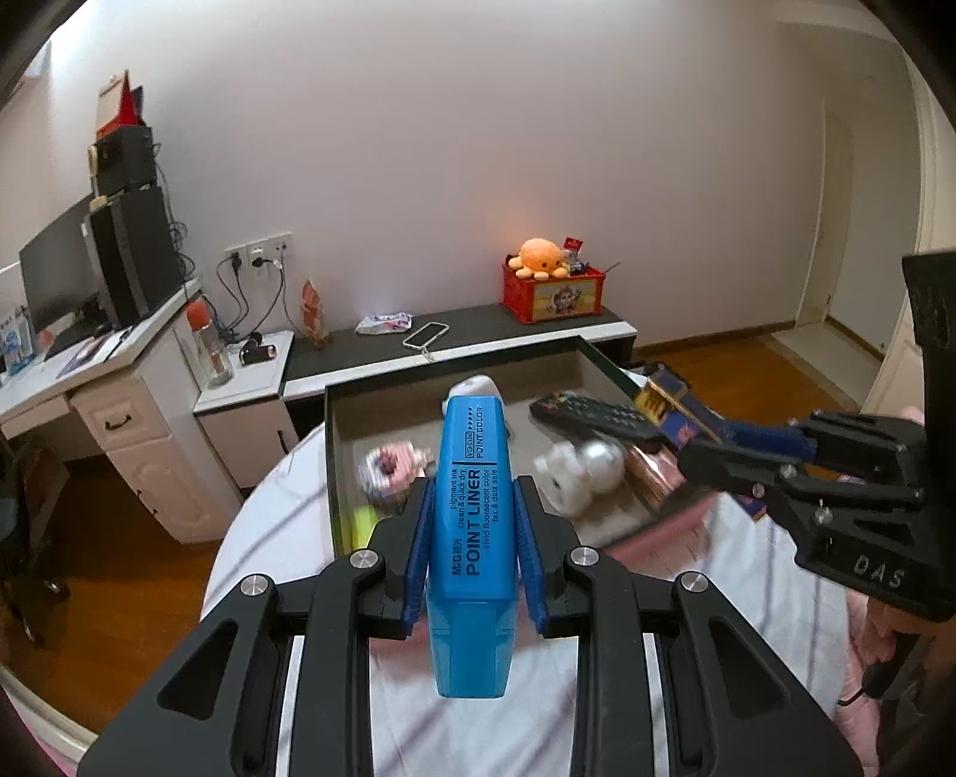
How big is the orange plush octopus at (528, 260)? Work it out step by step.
True size ≈ 18.1 cm
Edge pixels: (508, 264), (562, 255)
Size in the image = √((562 − 508)² + (264 − 255)²) = 55 px
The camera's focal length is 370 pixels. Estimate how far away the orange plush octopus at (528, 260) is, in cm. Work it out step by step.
Depth = focal length × true size ÷ size in the image = 370 × 18.1 ÷ 55 = 121.8 cm
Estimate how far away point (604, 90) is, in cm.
98.2
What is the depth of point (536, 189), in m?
1.178
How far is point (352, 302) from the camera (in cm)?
122.8
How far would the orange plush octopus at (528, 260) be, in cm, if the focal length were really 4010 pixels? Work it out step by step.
Depth = focal length × true size ÷ size in the image = 4010 × 18.1 ÷ 55 = 1319.7 cm
